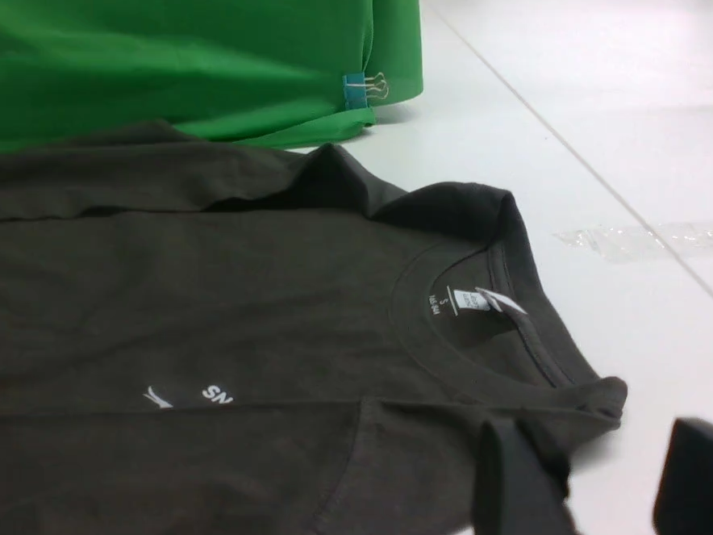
[request] The spot at pixel 111,457 vs the spot at pixel 428,190, which is nearer the lens?
[reply] The closer one is the spot at pixel 111,457.
[request] Compute the depth of the spot at pixel 17,322 in camera coordinates.
[reply] Roughly 42.8 cm from the viewpoint.
[request] What's the depth to the spot at pixel 624,18?
[reply] Its depth is about 103.9 cm.
[request] How distant is the spot at pixel 17,322 from the spot at pixel 478,338?
[reply] roughly 27.2 cm
[request] How far is the spot at pixel 624,18 located from the spot at pixel 111,457?
[reply] roughly 95.4 cm
[request] How long would a straight line from the spot at pixel 93,19 to the spot at pixel 428,190 be?
[reply] ~31.9 cm
[request] how far away is the spot at pixel 478,338 from the camera in this shot
[reply] Depth: 42.2 cm.
[request] Camera-to-spot at pixel 610,228 range?
[reply] Somewhere near 53.1 cm.
